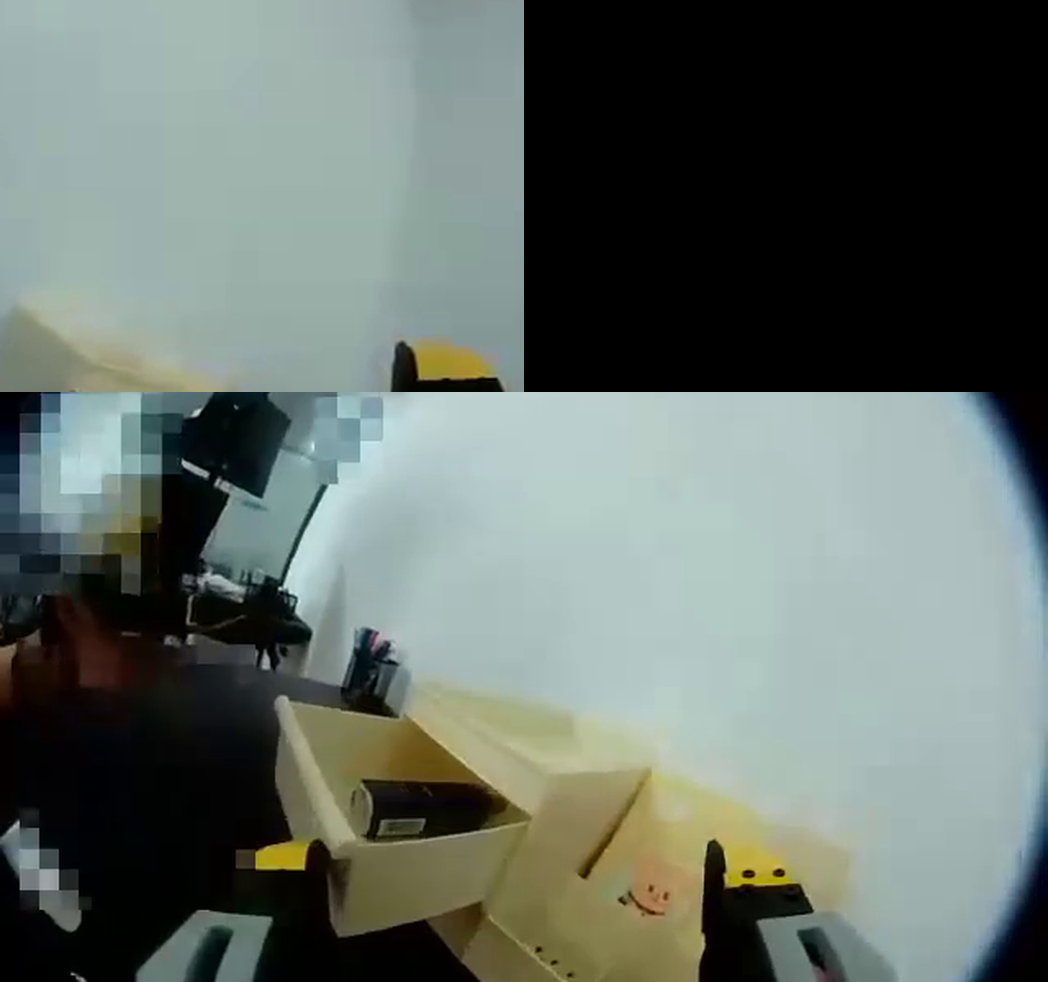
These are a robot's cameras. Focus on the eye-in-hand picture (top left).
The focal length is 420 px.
1. In terms of distance to the camera, which is greater: point (303,70) or point (37,201)? Answer in a sentence.
The more distant is point (303,70).
2. In terms of distance to the camera, which is greater: point (518,16) or point (252,235)? Answer in a sentence.
The more distant is point (518,16).
3. In terms of distance to the camera, which is greater: point (379,144) or point (136,106)? Answer in a sentence.
The more distant is point (379,144).
